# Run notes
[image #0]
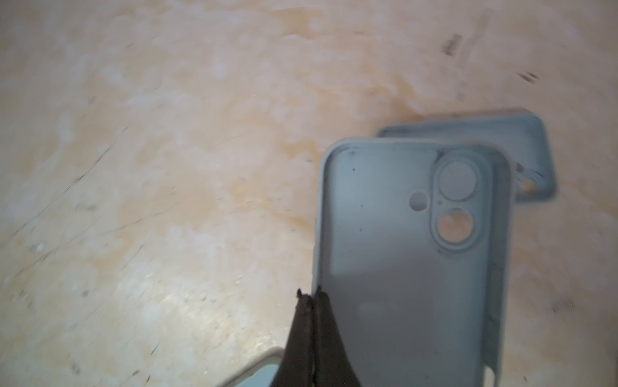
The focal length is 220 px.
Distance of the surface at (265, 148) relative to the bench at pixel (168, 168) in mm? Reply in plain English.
Straight-line distance, the bench at pixel (168, 168) to the surface at (265, 148): 83 millimeters.
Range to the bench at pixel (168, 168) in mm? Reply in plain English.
The depth at the bench at pixel (168, 168) is 182 millimeters.
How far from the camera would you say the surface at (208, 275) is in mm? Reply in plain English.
From where the picture was taken, the surface at (208, 275) is about 177 millimeters away.
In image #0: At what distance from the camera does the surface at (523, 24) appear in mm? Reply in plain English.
Seen from the camera, the surface at (523, 24) lies at a depth of 203 millimeters.
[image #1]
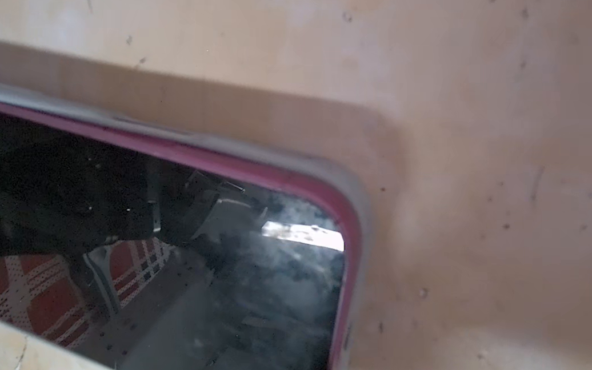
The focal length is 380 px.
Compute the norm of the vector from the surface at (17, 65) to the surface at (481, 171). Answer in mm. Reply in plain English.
Between the surface at (17, 65) and the surface at (481, 171), the distance is 113 millimeters.
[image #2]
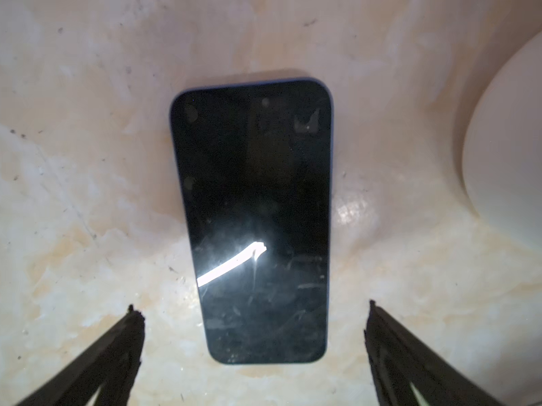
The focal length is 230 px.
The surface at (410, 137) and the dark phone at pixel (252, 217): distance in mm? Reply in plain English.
The segment joining the surface at (410, 137) and the dark phone at pixel (252, 217) has a length of 83 millimeters.
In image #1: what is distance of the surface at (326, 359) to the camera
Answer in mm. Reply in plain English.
The distance between the lens and the surface at (326, 359) is 85 millimeters.
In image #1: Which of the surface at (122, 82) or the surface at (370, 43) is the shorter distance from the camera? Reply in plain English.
Comparing how far the surface at (122, 82) and the surface at (370, 43) are from the camera, the nearer is the surface at (370, 43).
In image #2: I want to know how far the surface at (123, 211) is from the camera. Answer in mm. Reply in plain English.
The distance between the lens and the surface at (123, 211) is 118 millimeters.
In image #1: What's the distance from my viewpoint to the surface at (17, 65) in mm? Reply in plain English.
By my estimate, the surface at (17, 65) is 102 millimeters from the camera.
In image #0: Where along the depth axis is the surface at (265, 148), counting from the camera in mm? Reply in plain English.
The estimated depth of the surface at (265, 148) from the camera is 186 millimeters.
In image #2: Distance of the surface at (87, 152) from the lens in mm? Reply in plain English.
The distance between the lens and the surface at (87, 152) is 108 millimeters.
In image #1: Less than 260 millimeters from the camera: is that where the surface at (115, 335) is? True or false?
true
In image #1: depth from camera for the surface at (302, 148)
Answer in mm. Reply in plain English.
The distance from the camera to the surface at (302, 148) is 84 millimeters.
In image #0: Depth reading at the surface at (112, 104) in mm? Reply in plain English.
From the lens, the surface at (112, 104) is about 185 millimeters away.
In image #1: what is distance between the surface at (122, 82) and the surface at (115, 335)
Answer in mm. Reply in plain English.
Going straight from the surface at (122, 82) to the surface at (115, 335) covers 67 millimeters.
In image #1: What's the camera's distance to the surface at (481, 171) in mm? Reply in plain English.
The surface at (481, 171) lies at roughly 73 millimeters from the camera.
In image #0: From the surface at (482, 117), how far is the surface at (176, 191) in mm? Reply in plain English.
The distance separating the surface at (482, 117) and the surface at (176, 191) is roughly 273 millimeters.
